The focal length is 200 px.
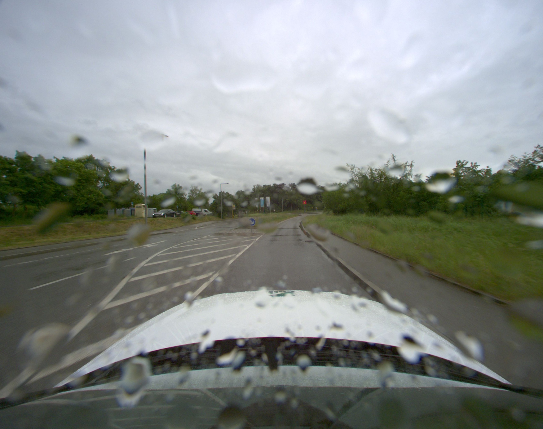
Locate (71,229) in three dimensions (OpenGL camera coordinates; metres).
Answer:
(-13.10, -1.02, -13.03)

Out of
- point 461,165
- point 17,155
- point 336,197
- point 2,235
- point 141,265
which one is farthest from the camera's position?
point 336,197

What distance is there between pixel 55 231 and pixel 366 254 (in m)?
16.9

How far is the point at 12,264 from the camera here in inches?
250

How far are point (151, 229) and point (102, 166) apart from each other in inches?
996

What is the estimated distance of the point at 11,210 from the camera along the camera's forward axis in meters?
18.8

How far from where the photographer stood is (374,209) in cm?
2501

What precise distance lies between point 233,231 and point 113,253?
8.32 m

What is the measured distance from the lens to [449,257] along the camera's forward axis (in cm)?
463

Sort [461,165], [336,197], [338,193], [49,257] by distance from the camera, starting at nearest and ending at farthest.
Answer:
[49,257], [461,165], [336,197], [338,193]

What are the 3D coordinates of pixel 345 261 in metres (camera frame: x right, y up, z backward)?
(2.05, -1.39, -5.90)

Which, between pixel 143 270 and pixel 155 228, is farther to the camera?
pixel 155 228

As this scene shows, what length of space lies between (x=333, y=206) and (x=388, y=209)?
19151 mm

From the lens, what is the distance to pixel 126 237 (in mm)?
12939

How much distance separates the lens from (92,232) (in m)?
14.0

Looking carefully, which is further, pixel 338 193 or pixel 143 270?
pixel 338 193

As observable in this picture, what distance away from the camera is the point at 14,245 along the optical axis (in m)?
9.07

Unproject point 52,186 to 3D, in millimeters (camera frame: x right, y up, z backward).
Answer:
(-20613, 2435, -18784)

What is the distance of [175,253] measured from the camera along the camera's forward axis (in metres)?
7.83

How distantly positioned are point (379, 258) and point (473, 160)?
96.9ft

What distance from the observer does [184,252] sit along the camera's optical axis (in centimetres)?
793

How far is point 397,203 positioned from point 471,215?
873 cm
